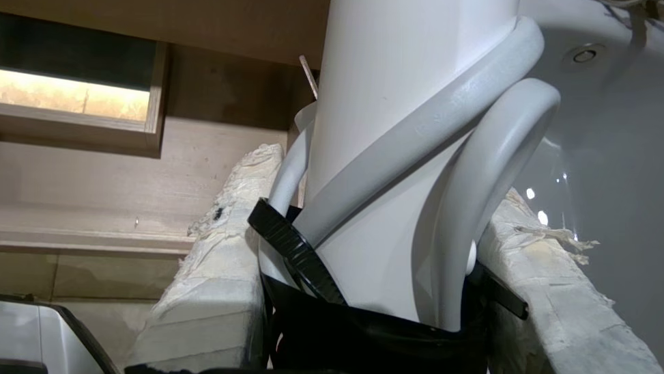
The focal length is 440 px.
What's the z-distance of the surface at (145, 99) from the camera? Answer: 812 millimetres.
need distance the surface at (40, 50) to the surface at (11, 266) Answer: 439 millimetres.
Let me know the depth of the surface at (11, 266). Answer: 877 millimetres.
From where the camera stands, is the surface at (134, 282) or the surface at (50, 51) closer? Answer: The surface at (50, 51).
